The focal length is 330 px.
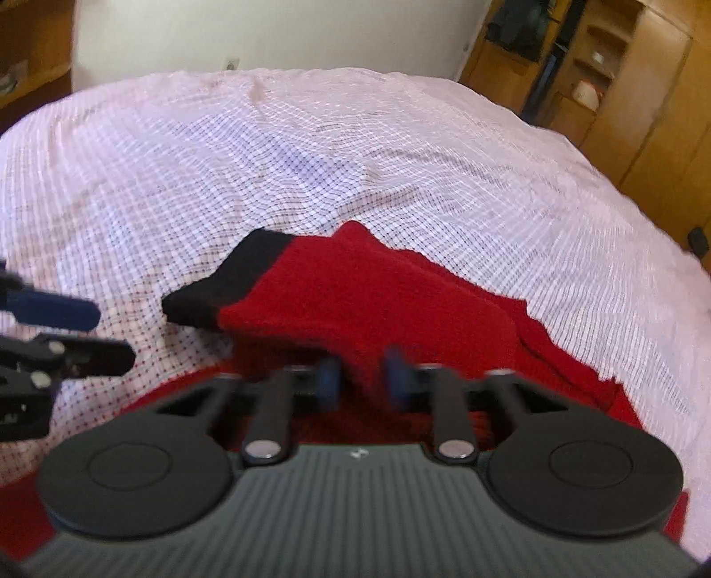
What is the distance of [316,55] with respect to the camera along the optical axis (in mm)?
1729

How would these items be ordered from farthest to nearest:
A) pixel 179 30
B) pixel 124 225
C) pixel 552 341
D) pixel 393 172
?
pixel 179 30, pixel 393 172, pixel 552 341, pixel 124 225

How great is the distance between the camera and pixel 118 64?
3.237 feet

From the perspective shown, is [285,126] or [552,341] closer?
[552,341]

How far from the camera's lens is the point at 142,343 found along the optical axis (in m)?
0.167

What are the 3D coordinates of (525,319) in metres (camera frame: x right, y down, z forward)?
(0.155, 0.036, 0.279)

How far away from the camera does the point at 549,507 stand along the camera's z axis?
0.122 ft

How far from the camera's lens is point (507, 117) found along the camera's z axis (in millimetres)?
1023

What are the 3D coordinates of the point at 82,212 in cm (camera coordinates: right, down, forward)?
(-25.2, -6.2, 21.8)

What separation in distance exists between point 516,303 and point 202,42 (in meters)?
1.821

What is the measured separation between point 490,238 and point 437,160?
17.7 centimetres

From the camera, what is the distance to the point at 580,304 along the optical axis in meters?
0.325

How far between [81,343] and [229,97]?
45.4 cm

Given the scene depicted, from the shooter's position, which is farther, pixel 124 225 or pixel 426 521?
pixel 124 225

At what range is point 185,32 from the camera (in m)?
1.117

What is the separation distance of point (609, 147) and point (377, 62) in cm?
182.7

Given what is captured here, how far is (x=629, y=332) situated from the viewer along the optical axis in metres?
0.312

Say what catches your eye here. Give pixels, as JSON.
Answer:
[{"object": "red sweater", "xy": [368, 294]}]
